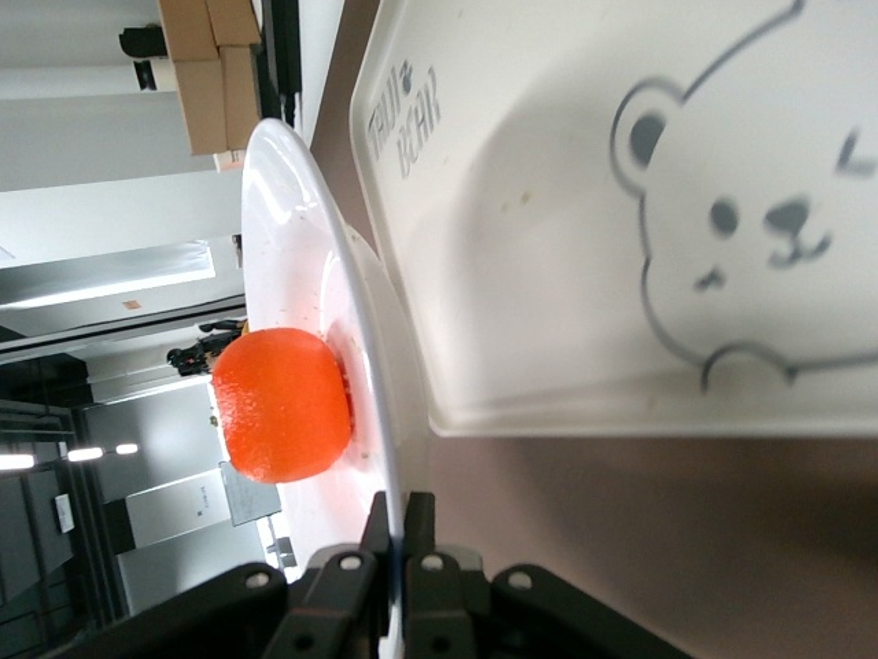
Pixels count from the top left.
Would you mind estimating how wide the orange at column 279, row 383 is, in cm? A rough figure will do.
Around 5 cm
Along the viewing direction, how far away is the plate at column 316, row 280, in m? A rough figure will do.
Around 0.25 m
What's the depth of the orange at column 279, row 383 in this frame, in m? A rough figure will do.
Around 0.22 m
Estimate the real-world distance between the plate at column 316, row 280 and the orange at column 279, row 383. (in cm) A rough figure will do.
Around 6 cm
